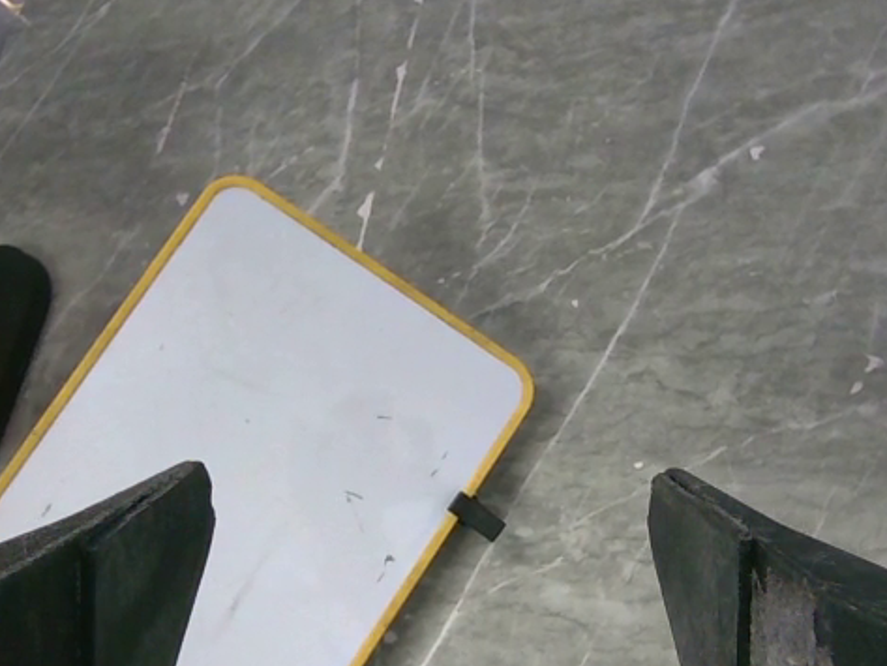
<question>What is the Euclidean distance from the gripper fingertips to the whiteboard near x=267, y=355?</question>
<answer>0.267 m</answer>
